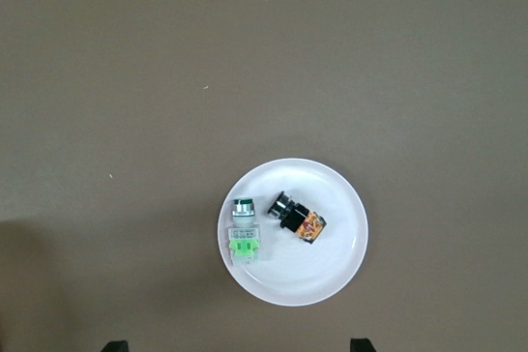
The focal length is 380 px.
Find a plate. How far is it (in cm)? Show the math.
Position in the image: (297, 272)
Edge pixels: (218, 232), (367, 232)
Size in pixels = 367 - 218 = 149 px
Real size ≈ 18.6 cm
Depth = focal length × real size / size in pixels = 380 × 18.6 / 149 = 47.4 cm
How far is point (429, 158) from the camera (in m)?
0.46
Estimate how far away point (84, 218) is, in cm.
48.8
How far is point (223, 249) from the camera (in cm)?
47.2
